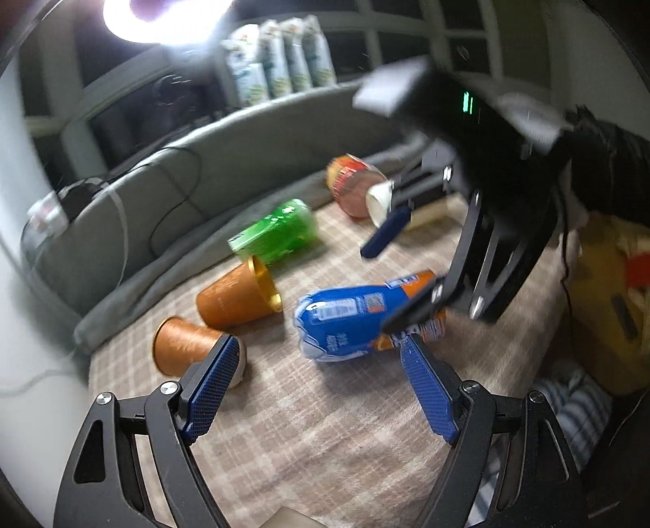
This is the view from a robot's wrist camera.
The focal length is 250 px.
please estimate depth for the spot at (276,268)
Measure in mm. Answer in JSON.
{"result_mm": 349}
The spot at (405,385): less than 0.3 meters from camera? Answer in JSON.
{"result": true}
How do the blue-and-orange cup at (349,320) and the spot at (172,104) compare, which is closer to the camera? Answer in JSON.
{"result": "blue-and-orange cup at (349,320)"}
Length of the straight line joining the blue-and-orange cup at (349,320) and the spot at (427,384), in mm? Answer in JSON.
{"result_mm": 109}
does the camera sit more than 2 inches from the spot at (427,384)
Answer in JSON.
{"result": true}
